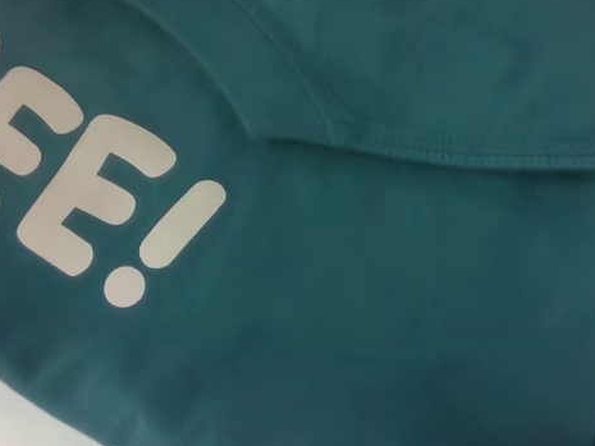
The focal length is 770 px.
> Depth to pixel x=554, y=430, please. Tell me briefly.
The range from the camera to pixel x=554, y=430 is 0.220 meters.
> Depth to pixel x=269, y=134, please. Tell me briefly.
The range from the camera to pixel x=269, y=134 is 0.262 meters.
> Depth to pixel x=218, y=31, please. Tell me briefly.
The range from the camera to pixel x=218, y=31 is 0.279 meters.
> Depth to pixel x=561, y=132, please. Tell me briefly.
The range from the camera to pixel x=561, y=132 is 0.247 meters.
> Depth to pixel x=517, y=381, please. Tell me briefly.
The range from the camera to pixel x=517, y=381 is 0.225 meters.
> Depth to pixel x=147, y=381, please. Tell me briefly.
The range from the camera to pixel x=147, y=381 is 0.237 meters.
